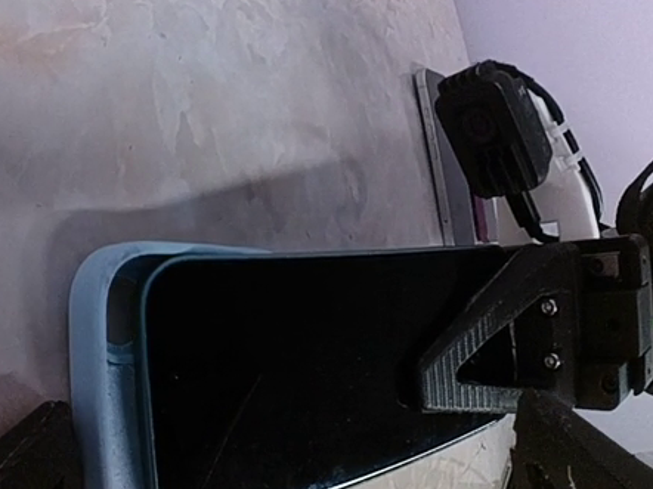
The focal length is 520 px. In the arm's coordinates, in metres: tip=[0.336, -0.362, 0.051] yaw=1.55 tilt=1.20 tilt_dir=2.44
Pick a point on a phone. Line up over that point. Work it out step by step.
Phone: pixel (278, 375)
Where the gripper would land: (186, 422)
Gap right in the image ≈ 0.023 m
Gap up in the image ≈ 0.010 m
Image right, in the arm's axes = (cos(yaw), sin(yaw)) = (cos(1.55), sin(1.55)) = (0.021, 1.000)
Image up, in the arm's axes = (-sin(yaw), cos(yaw)) = (-1.000, 0.021)
Move = gap right × image right + gap up × image up = 0.023 × (0.021, 1.000) + 0.010 × (-1.000, 0.021) = (-0.010, 0.023) m
Goal = tip + move = (0.336, -0.362) + (-0.010, 0.023) = (0.326, -0.339) m
Distance to move = √((-0.010)² + 0.023²) = 0.025 m
Lined up to begin with (within 0.02 m)? 0.025 ≥ 0.02, so no
